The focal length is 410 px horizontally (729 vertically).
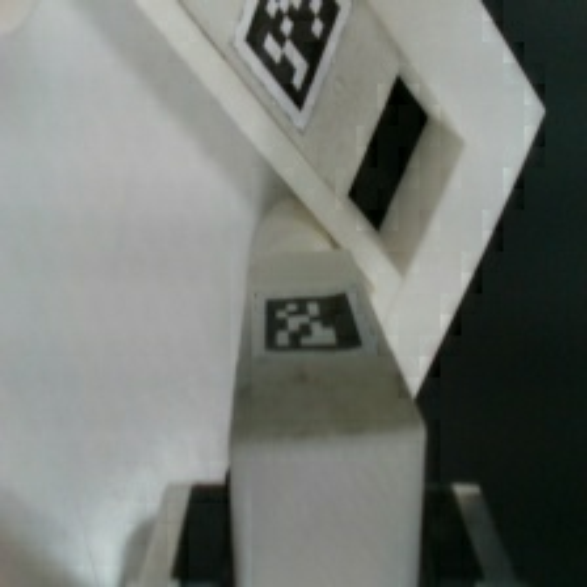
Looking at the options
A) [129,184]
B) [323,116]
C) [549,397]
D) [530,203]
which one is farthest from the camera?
[549,397]

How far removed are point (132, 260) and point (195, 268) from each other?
2.3 cm

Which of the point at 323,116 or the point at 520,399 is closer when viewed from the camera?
the point at 323,116

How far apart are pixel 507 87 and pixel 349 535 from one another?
0.10 meters

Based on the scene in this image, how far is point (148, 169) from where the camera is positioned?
0.484 feet

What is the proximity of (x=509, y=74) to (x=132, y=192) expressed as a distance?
128 mm

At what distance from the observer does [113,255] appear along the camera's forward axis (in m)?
0.15

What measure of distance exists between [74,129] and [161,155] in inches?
1.12

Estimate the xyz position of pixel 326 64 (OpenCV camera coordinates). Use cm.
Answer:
(0.8, -3.8, 12.3)

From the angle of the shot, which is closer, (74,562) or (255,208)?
(255,208)

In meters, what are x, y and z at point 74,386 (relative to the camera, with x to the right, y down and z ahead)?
(-0.086, 0.021, 0.161)

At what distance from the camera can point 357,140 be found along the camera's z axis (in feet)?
0.42

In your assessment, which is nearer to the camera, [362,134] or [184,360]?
[362,134]

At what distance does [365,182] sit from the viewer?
0.16m

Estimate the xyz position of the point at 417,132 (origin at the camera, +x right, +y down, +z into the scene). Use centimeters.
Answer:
(4.6, -3.4, 16.0)

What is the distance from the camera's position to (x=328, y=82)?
0.407 feet

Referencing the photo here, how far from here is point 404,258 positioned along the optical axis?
0.470ft

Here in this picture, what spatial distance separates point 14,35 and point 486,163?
15.5cm

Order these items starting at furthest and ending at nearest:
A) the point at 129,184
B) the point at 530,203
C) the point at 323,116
the point at 530,203 > the point at 129,184 > the point at 323,116

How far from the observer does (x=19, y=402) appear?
6.27 inches

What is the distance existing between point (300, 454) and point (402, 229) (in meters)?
0.10

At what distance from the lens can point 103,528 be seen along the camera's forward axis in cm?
17.5

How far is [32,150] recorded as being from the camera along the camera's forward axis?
0.14 metres
